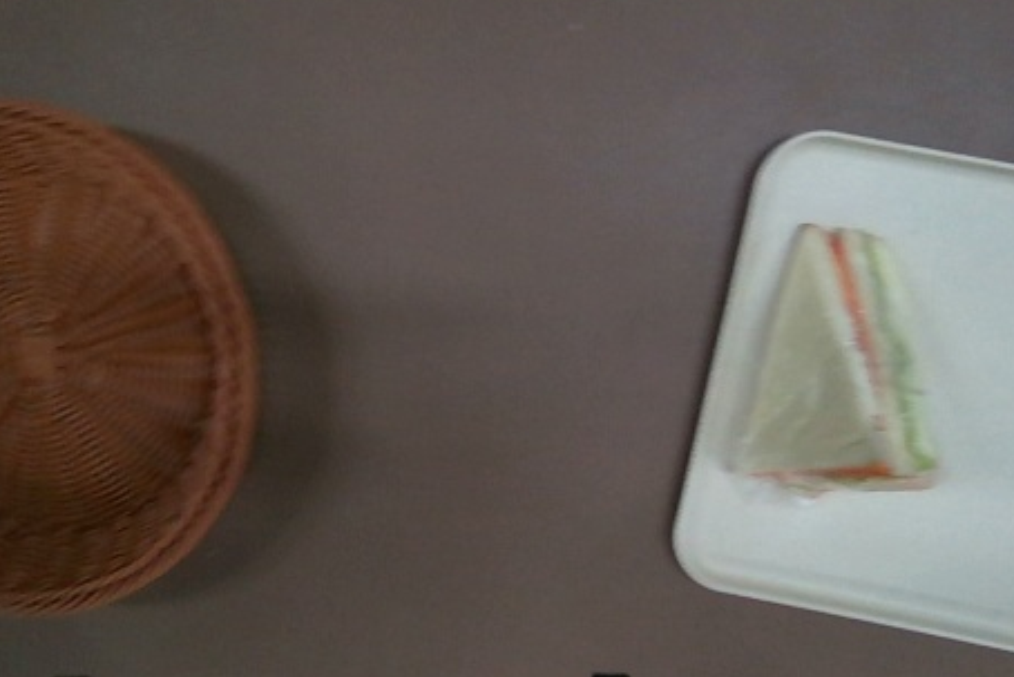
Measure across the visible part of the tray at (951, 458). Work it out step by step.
Actual size ≈ 26.7 cm
Endpoints: (916, 630), (1011, 166)
Apparent size = √((1011 - 916)² + (630 - 166)²) = 474 px
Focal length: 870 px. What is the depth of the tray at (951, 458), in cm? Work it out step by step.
Distance from the camera = focal length × actual size / apparent size = 870 × 26.7 / 474 = 49.0 cm
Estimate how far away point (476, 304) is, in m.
0.504
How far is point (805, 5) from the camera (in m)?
0.464
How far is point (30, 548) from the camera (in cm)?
52.0
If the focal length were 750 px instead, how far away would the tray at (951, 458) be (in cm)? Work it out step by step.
Distance from the camera = focal length × actual size / apparent size = 750 × 26.7 / 474 = 42.2 cm
